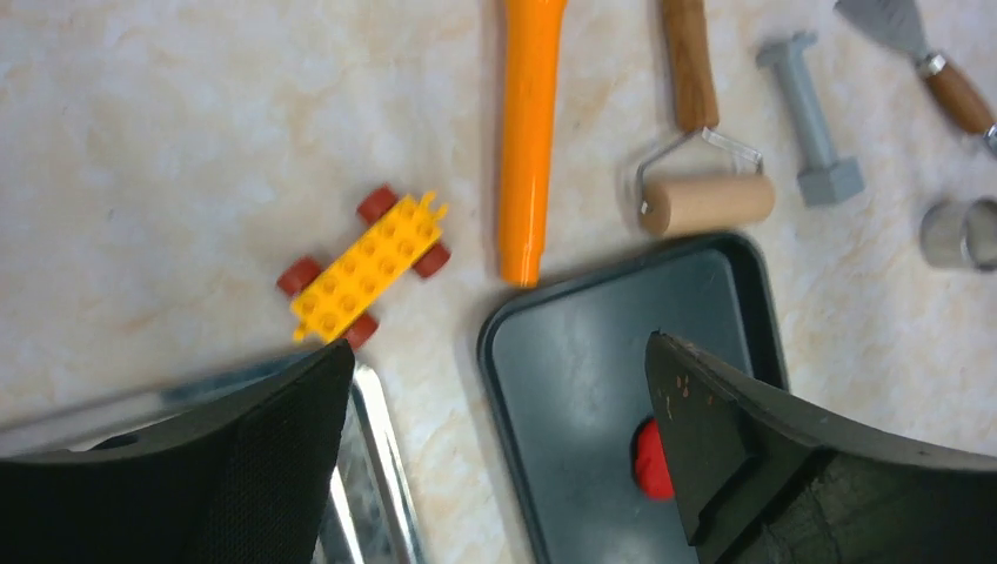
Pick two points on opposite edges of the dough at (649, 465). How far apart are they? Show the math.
True size: about 5.8 cm
Edges: (641, 428), (658, 500)
Size in the image = sqrt((658 - 641)^2 + (500 - 428)^2) = 74 px
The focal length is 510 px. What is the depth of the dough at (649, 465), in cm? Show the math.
Depth = focal length * true size / size in the image = 510 * 5.8 / 74 = 40.0 cm
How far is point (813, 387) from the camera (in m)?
0.448
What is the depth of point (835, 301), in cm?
45.1
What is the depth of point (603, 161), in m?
0.376
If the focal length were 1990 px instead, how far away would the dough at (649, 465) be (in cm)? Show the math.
Depth = focal length * true size / size in the image = 1990 * 5.8 / 74 = 156.0 cm
